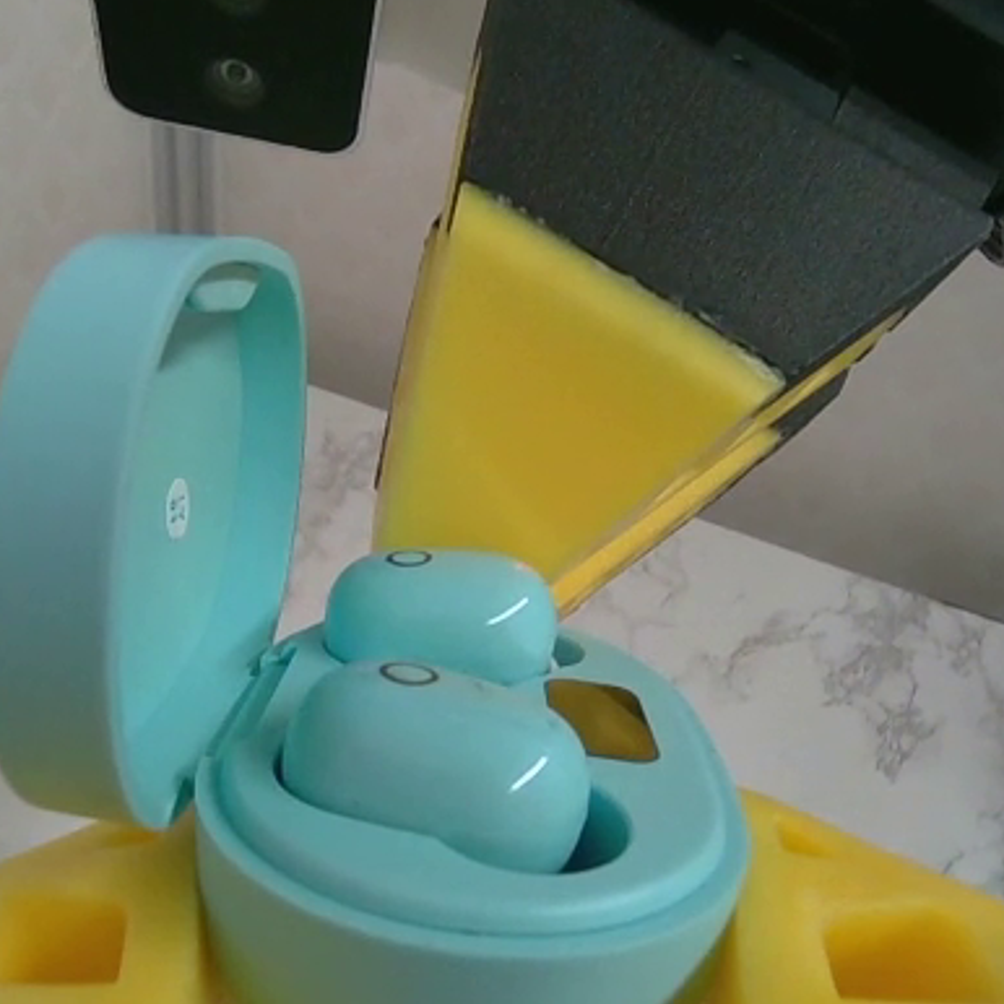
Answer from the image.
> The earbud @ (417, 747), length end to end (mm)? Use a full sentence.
The longest visible dimension of the earbud @ (417, 747) is 19 millimeters.
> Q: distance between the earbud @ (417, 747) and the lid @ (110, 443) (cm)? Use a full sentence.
Taking depth into account, the earbud @ (417, 747) and the lid @ (110, 443) are 2.6 centimeters apart.
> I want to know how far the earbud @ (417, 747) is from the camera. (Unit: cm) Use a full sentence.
The earbud @ (417, 747) appears at a camera distance of 6.3 centimeters.
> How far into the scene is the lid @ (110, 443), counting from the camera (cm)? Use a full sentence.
The lid @ (110, 443) appears at a camera distance of 5.0 centimeters.
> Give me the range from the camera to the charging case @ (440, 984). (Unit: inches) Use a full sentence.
The camera sees the charging case @ (440, 984) at a depth of 2.2 inches.
